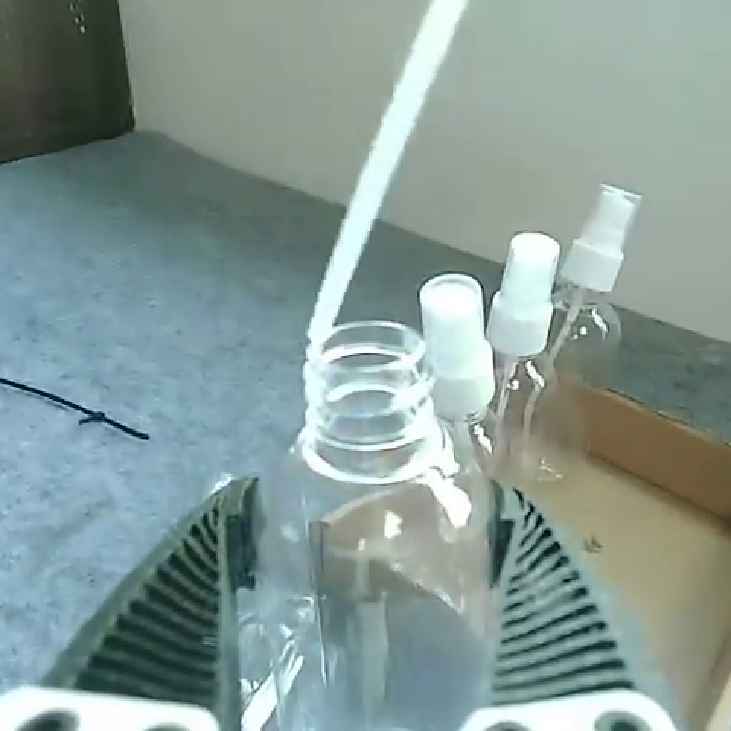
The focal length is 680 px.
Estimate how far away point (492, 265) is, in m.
0.537
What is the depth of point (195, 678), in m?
0.083
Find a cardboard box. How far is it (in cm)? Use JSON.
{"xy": [690, 521], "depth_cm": 32.6}
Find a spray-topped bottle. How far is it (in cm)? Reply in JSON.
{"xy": [585, 334], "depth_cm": 29.8}
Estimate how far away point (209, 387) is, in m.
0.389
